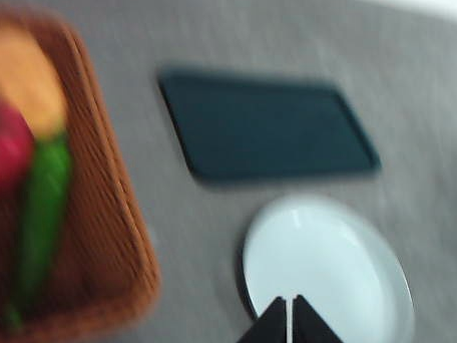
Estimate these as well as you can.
Tell me the along-axis distance from the gripper's tips to the green pepper near (49, 174). Measure in meters.
0.214
Based on this wrist cam shot, is the green pepper near (49, 174) left of where the TCP is now? (yes/no)
Yes
